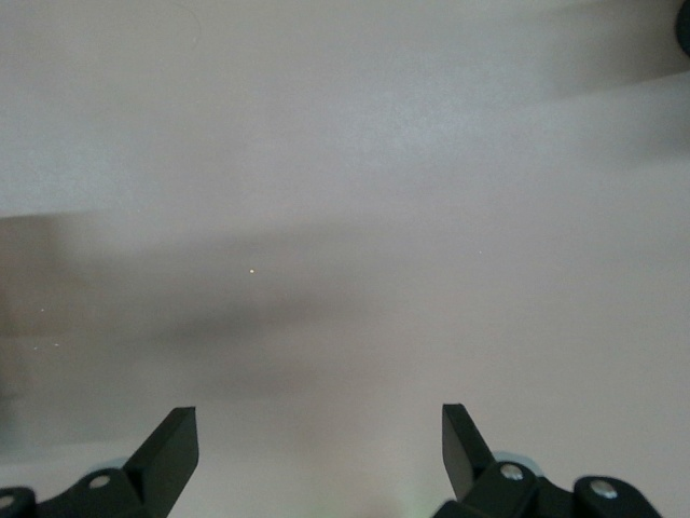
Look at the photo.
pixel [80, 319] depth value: 0.604 meters.
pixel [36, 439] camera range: 0.649 meters.
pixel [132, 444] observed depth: 0.647 meters.
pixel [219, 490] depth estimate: 0.661 meters.
